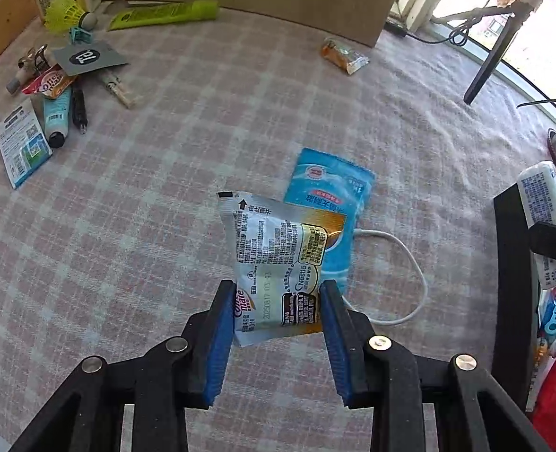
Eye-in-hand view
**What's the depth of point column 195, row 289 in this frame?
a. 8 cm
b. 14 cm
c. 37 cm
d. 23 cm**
d. 23 cm

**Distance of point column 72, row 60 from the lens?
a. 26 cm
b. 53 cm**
a. 26 cm

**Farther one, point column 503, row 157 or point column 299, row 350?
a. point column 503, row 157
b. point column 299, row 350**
a. point column 503, row 157

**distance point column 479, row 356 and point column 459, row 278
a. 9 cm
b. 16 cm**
a. 9 cm

